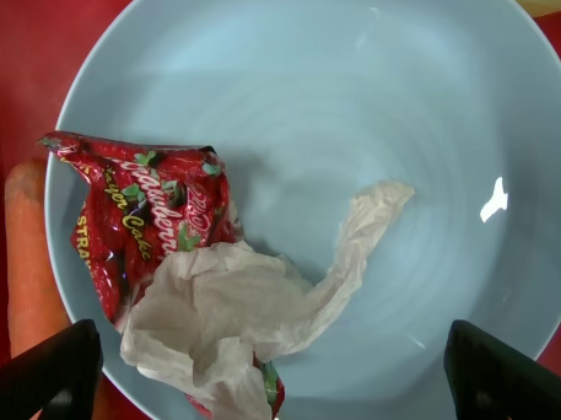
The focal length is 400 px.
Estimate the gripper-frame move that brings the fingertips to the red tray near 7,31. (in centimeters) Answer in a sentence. Shift 9.5 centimeters to the left, 6.4 centimeters up and 8.2 centimeters forward.
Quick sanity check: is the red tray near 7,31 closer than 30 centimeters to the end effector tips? yes
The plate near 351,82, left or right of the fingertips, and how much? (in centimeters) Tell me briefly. Maybe 2.8 centimeters to the right.
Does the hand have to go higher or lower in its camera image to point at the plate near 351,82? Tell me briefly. Up.
